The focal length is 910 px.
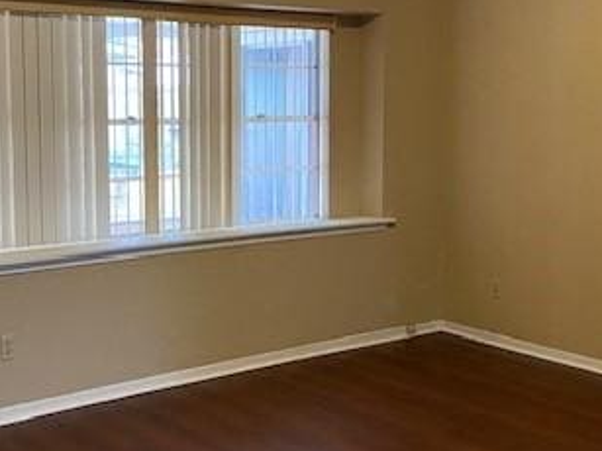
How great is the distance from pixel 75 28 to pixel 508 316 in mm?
2899

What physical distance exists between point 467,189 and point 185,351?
6.50 feet

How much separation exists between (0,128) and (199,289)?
1278 mm

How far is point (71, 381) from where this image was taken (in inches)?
168

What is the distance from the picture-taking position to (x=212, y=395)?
14.6ft

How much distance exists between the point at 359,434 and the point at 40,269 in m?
1.60

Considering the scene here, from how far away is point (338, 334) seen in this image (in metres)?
5.26

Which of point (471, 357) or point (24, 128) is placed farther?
point (471, 357)

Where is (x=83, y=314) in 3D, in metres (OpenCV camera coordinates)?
(-1.02, 0.42, 4.29)

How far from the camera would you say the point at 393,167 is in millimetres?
5355

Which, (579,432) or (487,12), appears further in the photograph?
(487,12)

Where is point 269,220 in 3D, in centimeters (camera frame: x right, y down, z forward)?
(-18, -3, 514)

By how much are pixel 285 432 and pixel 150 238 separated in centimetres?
122

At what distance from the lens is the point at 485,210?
17.7 feet

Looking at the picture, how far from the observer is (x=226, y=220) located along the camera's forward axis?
493cm

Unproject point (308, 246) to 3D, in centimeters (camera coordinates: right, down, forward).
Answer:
(4, 11, 508)

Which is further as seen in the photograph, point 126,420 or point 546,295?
point 546,295

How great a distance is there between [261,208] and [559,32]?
6.14 ft

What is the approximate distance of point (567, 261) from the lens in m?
4.97

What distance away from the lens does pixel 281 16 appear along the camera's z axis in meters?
4.97

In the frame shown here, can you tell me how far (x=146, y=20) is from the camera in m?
4.46
